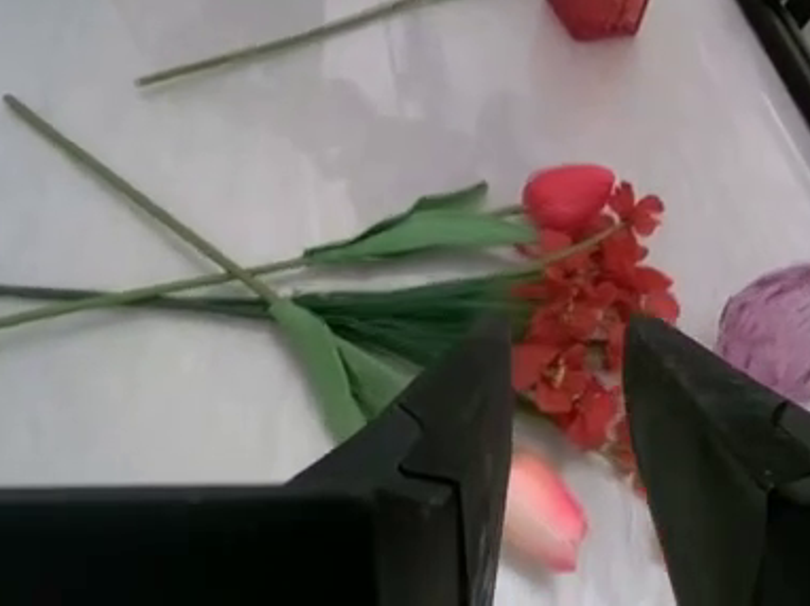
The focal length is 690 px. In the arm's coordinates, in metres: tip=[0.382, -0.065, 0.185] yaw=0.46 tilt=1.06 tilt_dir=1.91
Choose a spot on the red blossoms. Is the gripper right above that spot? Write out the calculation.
Red blossoms: pixel (584, 321)
Spot straight below the gripper: (424, 592)
Gap right in the picture ≈ 0.056 m
Gap up in the picture ≈ 0.099 m
Picture right, in the arm's axes = (cos(yaw), sin(yaw)) = (cos(0.46), sin(0.46)) = (0.896, 0.444)
Picture up, in the arm's axes = (-sin(yaw), cos(yaw)) = (-0.444, 0.896)
Move = gap right × picture right + gap up × picture up = 0.056 × (0.896, 0.444) + 0.099 × (-0.444, 0.896) = (0.006, 0.114) m
New position = tip + move = (0.382, -0.065) + (0.006, 0.114) = (0.388, 0.049) m
Distance to move = √(0.006² + 0.114²) = 0.114 m
Lined up (within 0.02 m)? 0.114 ≥ 0.02, so no
